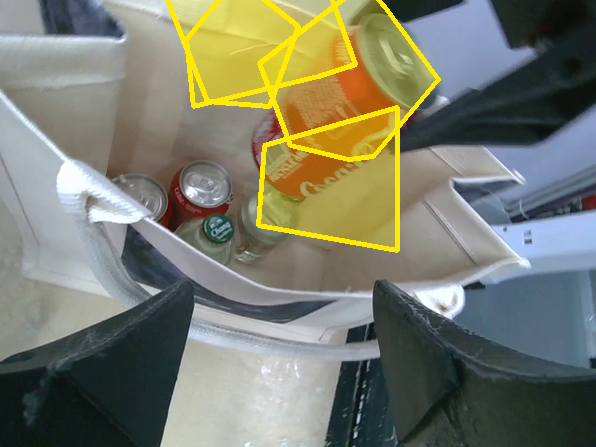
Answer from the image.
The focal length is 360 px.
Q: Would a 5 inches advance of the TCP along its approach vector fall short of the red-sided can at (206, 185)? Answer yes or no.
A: Yes.
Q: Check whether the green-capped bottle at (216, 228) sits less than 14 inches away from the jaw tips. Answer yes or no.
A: Yes.
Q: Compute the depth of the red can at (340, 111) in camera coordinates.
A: About 7.0 inches.
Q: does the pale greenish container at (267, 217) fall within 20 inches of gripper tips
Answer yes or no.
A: Yes.
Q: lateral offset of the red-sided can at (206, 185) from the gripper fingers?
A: 3.6 inches left.
